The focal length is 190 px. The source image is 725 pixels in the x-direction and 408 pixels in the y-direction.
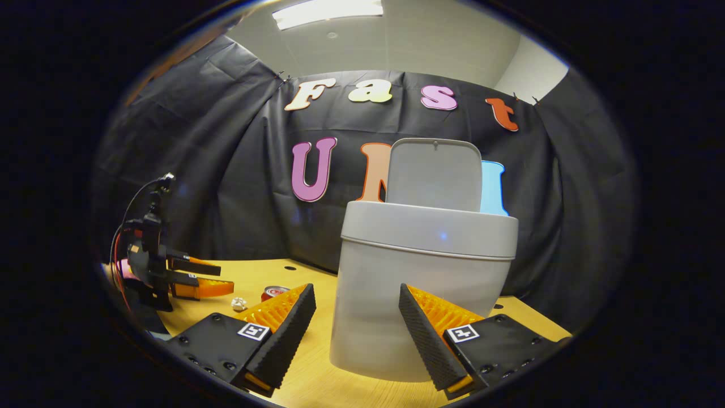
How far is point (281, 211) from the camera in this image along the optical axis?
81.2 cm

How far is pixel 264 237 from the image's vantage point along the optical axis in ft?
2.719

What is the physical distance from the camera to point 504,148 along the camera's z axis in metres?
0.597

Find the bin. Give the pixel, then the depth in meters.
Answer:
(422, 283), 0.143 meters

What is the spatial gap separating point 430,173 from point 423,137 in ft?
1.431

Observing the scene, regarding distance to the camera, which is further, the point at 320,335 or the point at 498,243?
the point at 320,335

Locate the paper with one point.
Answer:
[238,304]

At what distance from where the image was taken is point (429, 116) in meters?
0.671

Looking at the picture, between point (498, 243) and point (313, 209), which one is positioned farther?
point (313, 209)

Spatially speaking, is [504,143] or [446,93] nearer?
[504,143]

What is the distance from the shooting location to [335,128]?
0.726 meters

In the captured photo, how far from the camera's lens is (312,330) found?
30.2 centimetres

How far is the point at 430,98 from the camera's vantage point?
2.250ft

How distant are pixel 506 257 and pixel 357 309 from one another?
6.16 inches

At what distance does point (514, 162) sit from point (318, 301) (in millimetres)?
994

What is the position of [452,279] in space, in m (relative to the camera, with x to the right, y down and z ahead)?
(0.079, 0.071, 0.136)

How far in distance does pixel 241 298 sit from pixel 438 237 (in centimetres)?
49.9

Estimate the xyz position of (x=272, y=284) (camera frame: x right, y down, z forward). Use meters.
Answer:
(-0.314, 0.291, 0.509)

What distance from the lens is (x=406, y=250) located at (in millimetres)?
151
